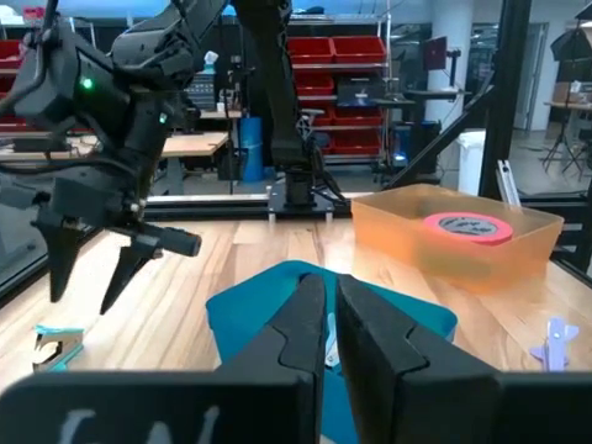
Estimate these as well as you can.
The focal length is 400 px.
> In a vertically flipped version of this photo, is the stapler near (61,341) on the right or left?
left
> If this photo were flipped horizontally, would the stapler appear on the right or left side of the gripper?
right
